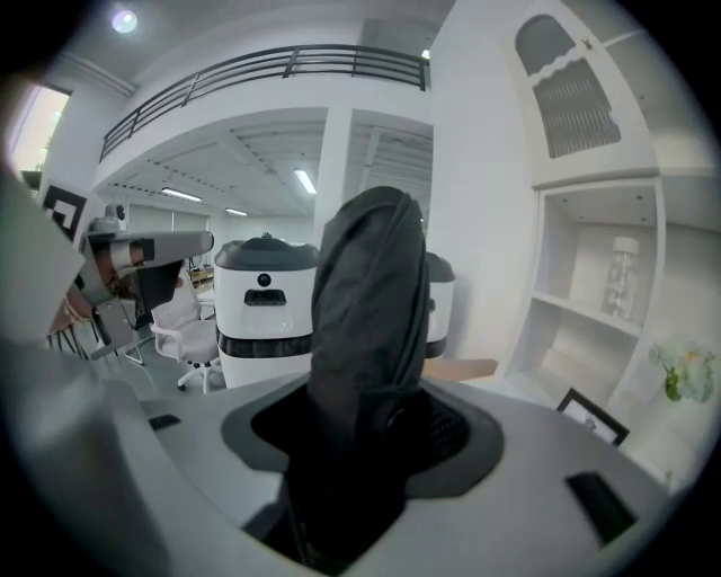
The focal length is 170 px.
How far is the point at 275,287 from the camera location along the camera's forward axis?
62.8 cm

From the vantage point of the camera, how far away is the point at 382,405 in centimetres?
7.4

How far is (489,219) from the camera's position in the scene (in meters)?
0.69

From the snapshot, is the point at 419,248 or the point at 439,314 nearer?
the point at 419,248

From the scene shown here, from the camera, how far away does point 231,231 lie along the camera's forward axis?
4.67m

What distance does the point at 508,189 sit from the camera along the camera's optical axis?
1.787 feet

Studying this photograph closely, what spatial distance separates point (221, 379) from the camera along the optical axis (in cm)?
94.6

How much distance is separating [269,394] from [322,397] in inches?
1.07

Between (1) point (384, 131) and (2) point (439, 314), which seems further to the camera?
(1) point (384, 131)

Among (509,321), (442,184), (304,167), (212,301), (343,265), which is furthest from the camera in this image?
(304,167)

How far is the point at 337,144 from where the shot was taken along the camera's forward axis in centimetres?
116.1

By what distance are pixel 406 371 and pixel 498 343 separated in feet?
2.58

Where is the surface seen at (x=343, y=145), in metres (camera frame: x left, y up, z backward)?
(0.169, 1.203, -1.170)

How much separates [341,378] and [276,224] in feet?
19.74

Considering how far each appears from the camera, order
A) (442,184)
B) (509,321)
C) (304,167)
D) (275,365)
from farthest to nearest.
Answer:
(304,167), (442,184), (275,365), (509,321)

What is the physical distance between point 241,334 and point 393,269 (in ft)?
2.53

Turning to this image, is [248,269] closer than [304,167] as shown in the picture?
Yes

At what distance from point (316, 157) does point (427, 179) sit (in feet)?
6.80

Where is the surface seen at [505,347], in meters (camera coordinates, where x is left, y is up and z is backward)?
(-0.583, -0.239, -0.558)

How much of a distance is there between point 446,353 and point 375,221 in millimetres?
1138

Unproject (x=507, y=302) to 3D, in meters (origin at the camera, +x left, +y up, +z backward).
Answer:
(-0.596, -0.054, -0.578)

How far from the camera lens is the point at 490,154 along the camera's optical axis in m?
0.61

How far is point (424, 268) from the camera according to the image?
0.09 metres
